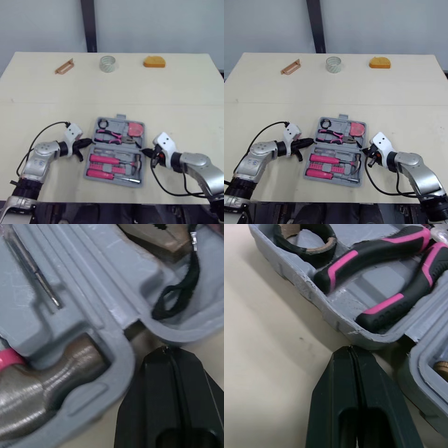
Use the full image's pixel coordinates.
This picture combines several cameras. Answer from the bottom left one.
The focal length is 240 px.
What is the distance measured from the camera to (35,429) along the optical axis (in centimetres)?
8.9

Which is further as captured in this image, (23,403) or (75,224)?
(75,224)

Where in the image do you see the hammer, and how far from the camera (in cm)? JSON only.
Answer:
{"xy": [23, 396], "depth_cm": 9.5}

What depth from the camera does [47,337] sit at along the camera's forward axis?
10.3 cm

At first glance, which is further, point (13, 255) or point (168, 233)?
point (13, 255)

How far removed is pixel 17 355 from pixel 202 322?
2.94 inches

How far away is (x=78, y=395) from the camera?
8.6cm

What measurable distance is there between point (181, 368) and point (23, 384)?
60 mm

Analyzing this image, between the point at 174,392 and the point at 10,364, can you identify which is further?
the point at 10,364

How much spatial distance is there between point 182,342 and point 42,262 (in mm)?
72

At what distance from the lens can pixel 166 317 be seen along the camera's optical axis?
0.087 metres

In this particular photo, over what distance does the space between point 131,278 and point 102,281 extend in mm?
12

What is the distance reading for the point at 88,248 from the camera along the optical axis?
0.110m

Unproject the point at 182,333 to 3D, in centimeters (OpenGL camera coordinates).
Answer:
(2.4, 0.1, -8.2)

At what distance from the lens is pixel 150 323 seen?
0.289 ft

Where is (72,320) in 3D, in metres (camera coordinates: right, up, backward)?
(-0.016, 0.006, -0.102)

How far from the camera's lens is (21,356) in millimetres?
106

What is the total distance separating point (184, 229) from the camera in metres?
0.101
